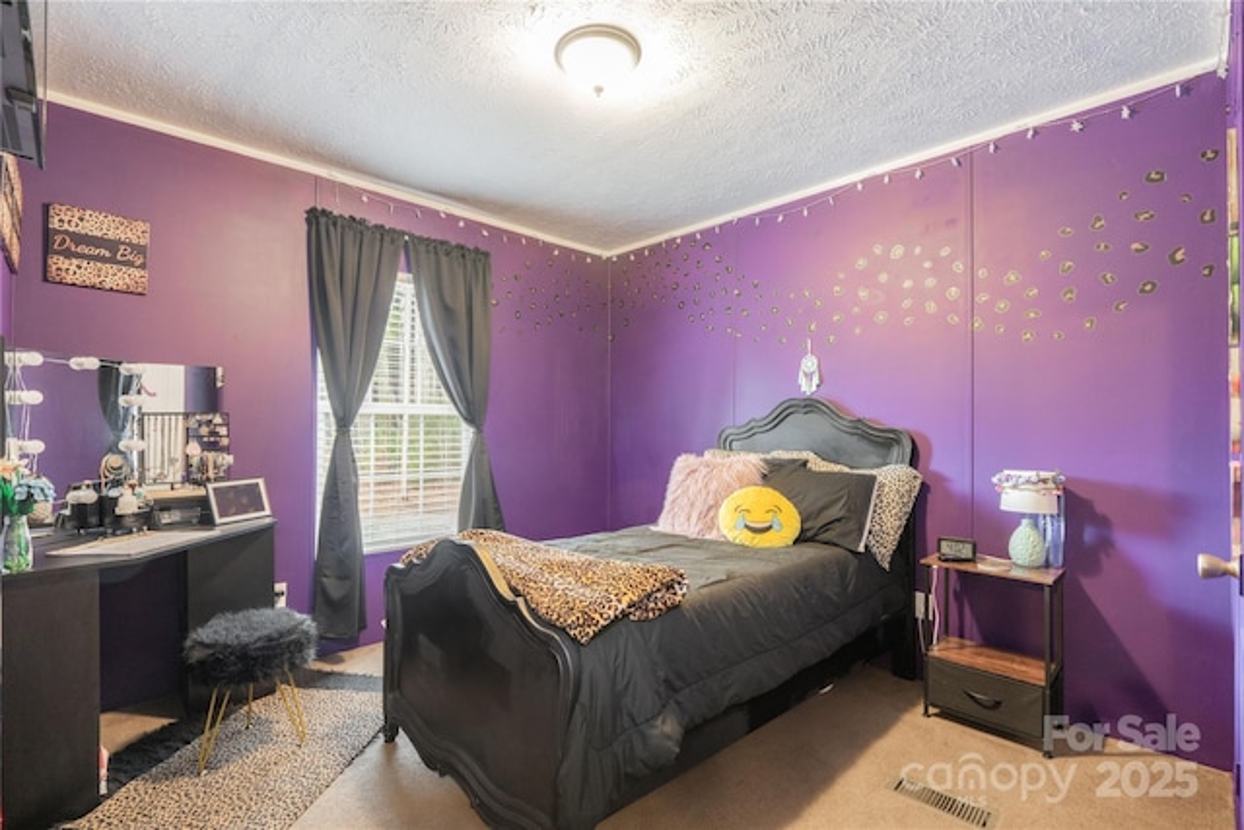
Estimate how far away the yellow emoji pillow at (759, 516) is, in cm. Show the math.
Edges: (717, 516), (800, 516)
True span ≈ 38.4 cm
Span in pixels = 800 − 717 = 83 px
Focal length ≈ 600 px
Depth = focal length × true span / span in pixels = 600 × 38.4 / 83 = 277.6 cm
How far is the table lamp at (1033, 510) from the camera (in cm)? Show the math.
Edges: (1027, 469), (1027, 567)
True span ≈ 40.0 cm
Span in pixels = 567 − 469 = 98 px
Depth = focal length × true span / span in pixels = 600 × 40.0 / 98 = 244.9 cm
